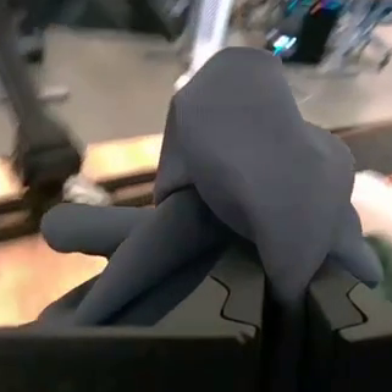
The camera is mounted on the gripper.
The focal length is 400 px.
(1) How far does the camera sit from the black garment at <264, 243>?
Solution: 87 mm
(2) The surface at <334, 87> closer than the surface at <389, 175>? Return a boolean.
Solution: false
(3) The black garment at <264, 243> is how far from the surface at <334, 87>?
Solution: 3140 mm
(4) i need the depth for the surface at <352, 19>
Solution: 2884 mm
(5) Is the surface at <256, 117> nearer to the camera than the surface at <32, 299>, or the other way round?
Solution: the surface at <256, 117>
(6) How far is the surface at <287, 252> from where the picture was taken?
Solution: 87 mm
